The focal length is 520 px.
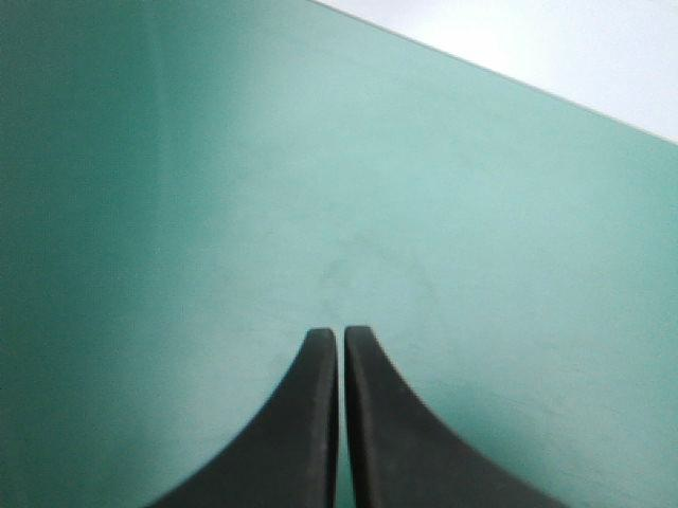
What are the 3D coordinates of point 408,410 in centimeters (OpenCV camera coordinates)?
(1.1, 2.8, 8.2)

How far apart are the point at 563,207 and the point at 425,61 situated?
19.9cm

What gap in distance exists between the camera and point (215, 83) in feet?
1.378

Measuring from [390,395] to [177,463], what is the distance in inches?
10.84

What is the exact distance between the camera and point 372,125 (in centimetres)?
46.5

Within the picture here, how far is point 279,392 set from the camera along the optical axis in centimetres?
8.8

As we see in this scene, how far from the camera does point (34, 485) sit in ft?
0.924

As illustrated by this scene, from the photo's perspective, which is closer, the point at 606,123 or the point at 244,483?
the point at 244,483

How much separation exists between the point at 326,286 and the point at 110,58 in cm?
23.4

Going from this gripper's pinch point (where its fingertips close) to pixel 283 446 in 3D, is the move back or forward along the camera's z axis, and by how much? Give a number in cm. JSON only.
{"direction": "back", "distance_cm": 4.8}

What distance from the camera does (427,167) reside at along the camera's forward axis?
1.543ft

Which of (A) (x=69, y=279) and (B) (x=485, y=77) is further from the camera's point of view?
(B) (x=485, y=77)

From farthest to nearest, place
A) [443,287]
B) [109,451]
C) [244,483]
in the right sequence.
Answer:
[443,287]
[109,451]
[244,483]

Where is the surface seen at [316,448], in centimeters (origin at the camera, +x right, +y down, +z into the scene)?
(-0.3, 3.0, 7.2)

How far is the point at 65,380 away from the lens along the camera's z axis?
1.005 ft

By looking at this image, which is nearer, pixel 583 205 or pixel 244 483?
pixel 244 483

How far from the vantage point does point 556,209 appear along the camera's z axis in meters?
0.517

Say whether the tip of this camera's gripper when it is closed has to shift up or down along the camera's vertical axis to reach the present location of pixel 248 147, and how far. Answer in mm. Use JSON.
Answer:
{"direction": "up", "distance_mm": 95}

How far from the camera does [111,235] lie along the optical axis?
0.345 metres

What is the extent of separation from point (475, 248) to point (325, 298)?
5.92 inches

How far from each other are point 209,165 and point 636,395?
0.411 meters

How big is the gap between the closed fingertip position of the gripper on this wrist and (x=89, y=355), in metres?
0.250

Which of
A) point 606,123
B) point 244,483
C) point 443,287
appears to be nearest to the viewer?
point 244,483

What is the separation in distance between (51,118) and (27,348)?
0.510 ft

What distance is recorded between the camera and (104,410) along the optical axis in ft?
1.014

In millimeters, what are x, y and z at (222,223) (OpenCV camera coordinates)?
(-81, -3, 379)

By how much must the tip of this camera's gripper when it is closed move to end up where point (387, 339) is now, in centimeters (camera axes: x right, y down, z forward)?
(3.8, 5.2, 27.3)
